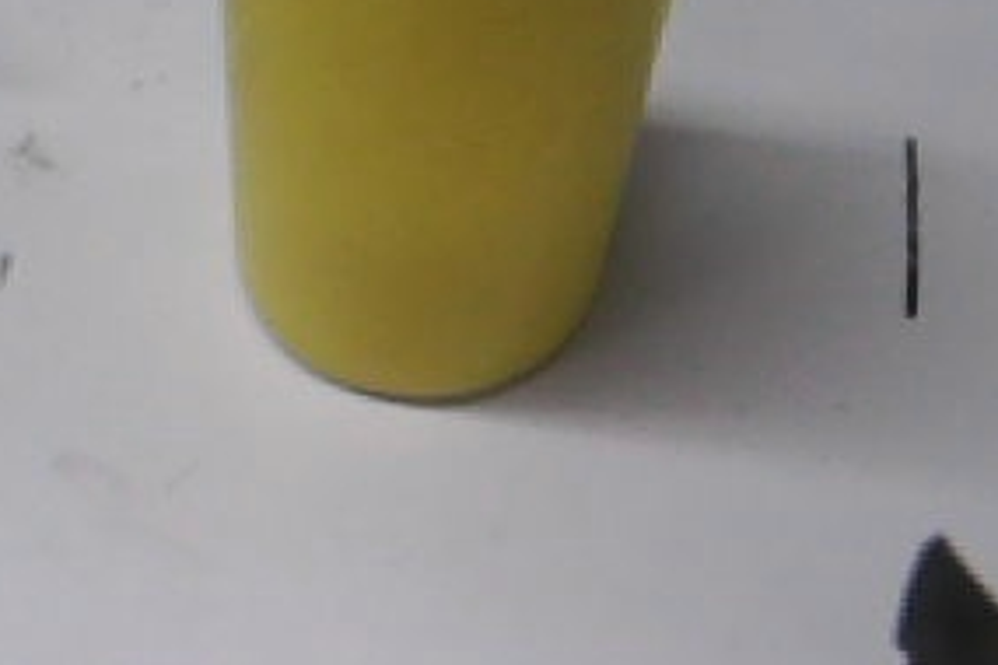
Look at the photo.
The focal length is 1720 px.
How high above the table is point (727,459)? 0.0 cm
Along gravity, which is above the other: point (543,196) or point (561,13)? point (561,13)
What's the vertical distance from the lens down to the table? 24.8 cm
